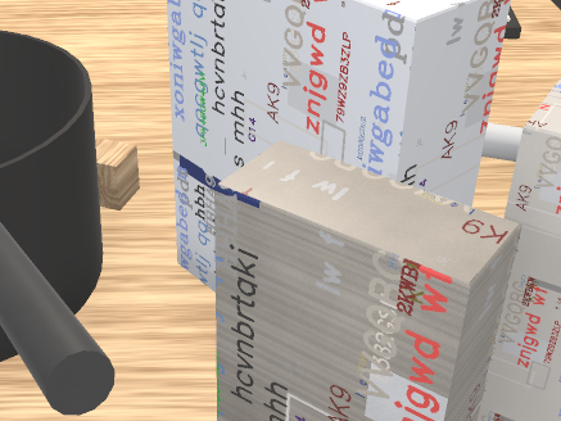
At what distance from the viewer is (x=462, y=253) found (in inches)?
10.07

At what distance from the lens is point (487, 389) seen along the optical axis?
1.096 feet

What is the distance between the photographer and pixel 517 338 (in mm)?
316

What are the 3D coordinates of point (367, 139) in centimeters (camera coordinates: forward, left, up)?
(36.2, -3.6, 2.9)

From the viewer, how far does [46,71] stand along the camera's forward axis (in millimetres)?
525

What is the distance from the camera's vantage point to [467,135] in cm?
38.2

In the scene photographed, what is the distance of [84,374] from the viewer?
0.832 ft

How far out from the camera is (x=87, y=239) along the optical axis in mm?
478

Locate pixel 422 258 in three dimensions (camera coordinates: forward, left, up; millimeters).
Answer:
(253, -41, -14)

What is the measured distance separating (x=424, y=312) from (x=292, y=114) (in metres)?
0.158

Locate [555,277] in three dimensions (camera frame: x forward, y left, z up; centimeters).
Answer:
(29.6, -9.1, -2.3)

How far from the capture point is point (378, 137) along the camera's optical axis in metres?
0.357

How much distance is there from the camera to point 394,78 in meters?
0.339
